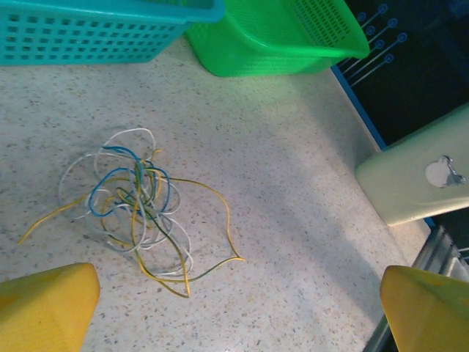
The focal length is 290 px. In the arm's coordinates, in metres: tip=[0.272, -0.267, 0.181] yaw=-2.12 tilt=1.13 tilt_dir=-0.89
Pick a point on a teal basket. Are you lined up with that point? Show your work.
Teal basket: pixel (57, 32)
Where the gripper would land if lowered vertically: (111, 316)
Gap right in the image ~ -0.098 m
Gap up in the image ~ 0.187 m
Image right, in the arm's axes = (cos(yaw), sin(yaw)) = (cos(-2.12), sin(-2.12)) = (-0.522, -0.853)
Image up, in the arm's axes = (-sin(yaw), cos(yaw)) = (0.853, -0.522)
Move = gap right * image right + gap up * image up = -0.098 * (-0.522, -0.853) + 0.187 * (0.853, -0.522) = (0.211, -0.014) m
New position = tip + move = (0.272, -0.267) + (0.211, -0.014) = (0.483, -0.281) m
Length of the move = sqrt(0.211**2 + (-0.014)**2) = 0.211 m
Lined up (within 0.02 m)? 0.211 >= 0.02, so no
